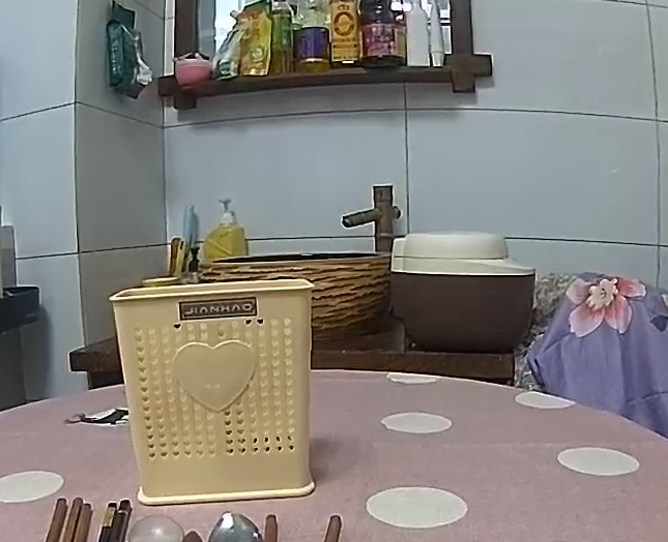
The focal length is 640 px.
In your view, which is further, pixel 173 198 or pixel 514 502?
pixel 173 198

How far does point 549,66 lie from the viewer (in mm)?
1367

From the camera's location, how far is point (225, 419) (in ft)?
1.42

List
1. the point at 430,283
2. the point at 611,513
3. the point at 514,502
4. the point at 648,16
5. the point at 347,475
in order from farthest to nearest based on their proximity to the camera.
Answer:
the point at 648,16, the point at 430,283, the point at 347,475, the point at 514,502, the point at 611,513

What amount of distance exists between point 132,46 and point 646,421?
1201mm

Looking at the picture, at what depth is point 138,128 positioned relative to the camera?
1.40m

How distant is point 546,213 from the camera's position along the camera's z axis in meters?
1.39

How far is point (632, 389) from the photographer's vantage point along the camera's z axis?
2.839 ft

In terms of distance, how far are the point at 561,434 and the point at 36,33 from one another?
1198 millimetres

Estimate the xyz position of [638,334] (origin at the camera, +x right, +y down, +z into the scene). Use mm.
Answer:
(463, 81, 891)

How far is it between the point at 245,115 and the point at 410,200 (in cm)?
44.0

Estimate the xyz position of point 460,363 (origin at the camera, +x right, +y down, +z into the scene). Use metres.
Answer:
(0.197, 0.141, 0.974)

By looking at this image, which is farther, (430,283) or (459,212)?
(459,212)

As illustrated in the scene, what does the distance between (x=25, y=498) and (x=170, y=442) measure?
137mm

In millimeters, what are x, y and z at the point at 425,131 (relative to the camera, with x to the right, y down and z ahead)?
(205, -323, 1427)

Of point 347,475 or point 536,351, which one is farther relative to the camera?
point 536,351

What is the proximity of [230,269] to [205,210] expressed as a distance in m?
0.48

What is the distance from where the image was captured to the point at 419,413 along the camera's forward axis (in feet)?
2.13

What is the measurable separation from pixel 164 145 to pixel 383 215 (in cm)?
58.2

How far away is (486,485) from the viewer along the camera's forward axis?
0.45 metres

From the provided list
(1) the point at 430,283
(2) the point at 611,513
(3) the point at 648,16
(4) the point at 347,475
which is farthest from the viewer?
(3) the point at 648,16

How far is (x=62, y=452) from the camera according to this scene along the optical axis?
542 millimetres

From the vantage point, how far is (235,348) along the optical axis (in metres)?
0.43
